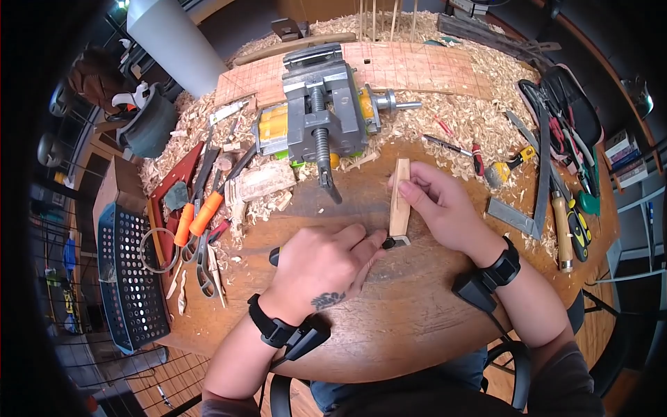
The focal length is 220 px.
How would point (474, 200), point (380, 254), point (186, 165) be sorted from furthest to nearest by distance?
point (186, 165), point (474, 200), point (380, 254)

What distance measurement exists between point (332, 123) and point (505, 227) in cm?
28.7

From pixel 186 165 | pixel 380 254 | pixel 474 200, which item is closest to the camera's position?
pixel 380 254

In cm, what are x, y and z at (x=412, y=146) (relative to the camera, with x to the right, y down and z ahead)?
(8.8, -11.6, 30.4)

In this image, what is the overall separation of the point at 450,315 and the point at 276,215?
29.0 cm

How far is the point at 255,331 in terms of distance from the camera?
0.203 m

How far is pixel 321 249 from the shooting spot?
0.678 ft

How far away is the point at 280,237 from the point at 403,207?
0.578 feet

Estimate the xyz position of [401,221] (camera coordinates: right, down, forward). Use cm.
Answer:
(5.8, -0.1, 26.1)

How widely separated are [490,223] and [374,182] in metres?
0.186

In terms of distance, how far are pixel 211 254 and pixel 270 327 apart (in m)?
0.178

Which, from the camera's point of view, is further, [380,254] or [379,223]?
[379,223]

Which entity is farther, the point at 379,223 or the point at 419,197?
the point at 379,223

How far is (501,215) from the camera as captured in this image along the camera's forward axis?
0.270 metres

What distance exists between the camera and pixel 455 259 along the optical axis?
0.271 meters

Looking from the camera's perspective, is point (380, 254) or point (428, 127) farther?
point (428, 127)

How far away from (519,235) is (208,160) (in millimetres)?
556

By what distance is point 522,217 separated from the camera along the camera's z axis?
26.4cm

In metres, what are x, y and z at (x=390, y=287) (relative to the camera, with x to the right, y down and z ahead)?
(0.048, 0.087, 0.275)

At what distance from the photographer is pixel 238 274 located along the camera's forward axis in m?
0.291

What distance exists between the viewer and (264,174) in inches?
11.55

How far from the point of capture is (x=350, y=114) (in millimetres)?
207

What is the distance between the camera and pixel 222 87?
1.031 feet
